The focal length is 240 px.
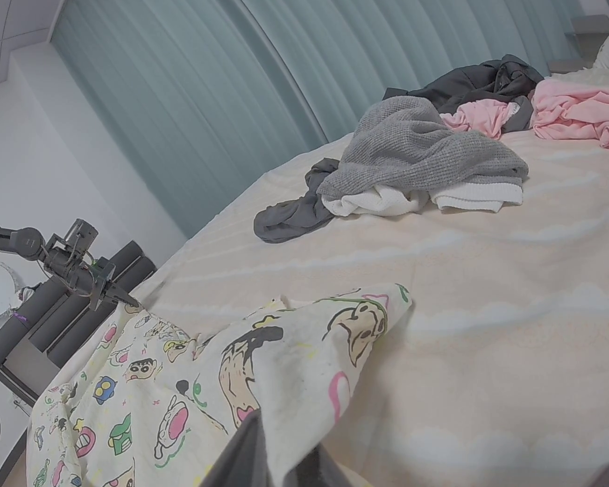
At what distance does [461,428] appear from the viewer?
0.254 ft

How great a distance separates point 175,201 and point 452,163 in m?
2.26

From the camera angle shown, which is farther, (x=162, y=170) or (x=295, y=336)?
(x=162, y=170)

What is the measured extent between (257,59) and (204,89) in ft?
1.38

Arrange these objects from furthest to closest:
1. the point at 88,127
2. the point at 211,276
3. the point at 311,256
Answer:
the point at 88,127, the point at 211,276, the point at 311,256

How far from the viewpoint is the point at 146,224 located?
1949 millimetres

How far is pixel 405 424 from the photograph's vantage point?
9.1 cm

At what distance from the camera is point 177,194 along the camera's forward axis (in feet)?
6.47

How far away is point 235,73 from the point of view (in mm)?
1284

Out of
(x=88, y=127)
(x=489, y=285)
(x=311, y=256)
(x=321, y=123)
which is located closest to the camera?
(x=489, y=285)

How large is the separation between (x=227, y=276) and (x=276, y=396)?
0.968 ft

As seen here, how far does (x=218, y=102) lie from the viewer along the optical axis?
4.662 feet

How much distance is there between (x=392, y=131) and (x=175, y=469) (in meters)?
0.36

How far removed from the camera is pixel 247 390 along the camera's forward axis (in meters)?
0.09

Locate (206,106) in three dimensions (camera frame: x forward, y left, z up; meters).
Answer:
(1.456, 0.624, 0.944)

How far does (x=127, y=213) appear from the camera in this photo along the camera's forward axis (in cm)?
181.0

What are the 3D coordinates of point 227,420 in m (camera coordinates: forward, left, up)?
(0.091, 0.035, -0.083)

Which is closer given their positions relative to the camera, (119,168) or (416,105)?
(416,105)

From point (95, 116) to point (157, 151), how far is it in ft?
2.51

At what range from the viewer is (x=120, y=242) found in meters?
1.74

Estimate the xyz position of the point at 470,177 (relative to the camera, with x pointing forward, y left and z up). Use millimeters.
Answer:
(217, -163, 68)

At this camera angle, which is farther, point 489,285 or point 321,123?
point 321,123

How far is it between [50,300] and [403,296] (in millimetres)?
2175
